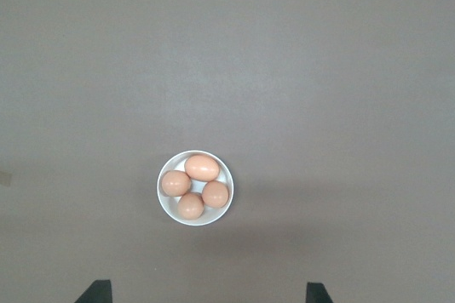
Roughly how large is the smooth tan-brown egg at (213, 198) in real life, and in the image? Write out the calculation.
Real span: about 4.1 cm
Opposite edges: (211, 207), (219, 182)
Span in pixels = sqrt((219 - 211)^2 + (207 - 182)^2) = 26 px
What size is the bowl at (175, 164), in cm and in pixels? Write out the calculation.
Real span: about 12.1 cm
Opposite edges: (157, 187), (233, 187)
Span in pixels = 233 - 157 = 76 px
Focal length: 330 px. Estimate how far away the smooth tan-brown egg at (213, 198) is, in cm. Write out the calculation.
Distance = focal length * real span / span in pixels = 330 * 4.1 / 26 = 52.0 cm
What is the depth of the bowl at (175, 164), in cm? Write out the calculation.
Distance = focal length * real span / span in pixels = 330 * 12.1 / 76 = 52.5 cm
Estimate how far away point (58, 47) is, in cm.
53.3
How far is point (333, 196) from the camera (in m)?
0.56
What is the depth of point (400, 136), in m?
0.55
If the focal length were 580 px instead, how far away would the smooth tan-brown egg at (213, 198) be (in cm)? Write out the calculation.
Distance = focal length * real span / span in pixels = 580 * 4.1 / 26 = 91.5 cm
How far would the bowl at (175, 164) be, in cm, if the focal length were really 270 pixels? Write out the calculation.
Distance = focal length * real span / span in pixels = 270 * 12.1 / 76 = 43.0 cm
